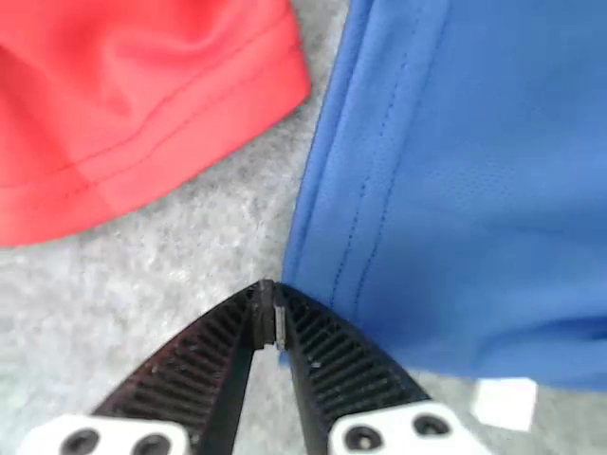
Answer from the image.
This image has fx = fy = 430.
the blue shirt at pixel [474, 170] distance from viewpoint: 0.114 m
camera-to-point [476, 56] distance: 0.105 m
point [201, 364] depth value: 0.091 m
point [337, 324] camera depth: 0.103 m
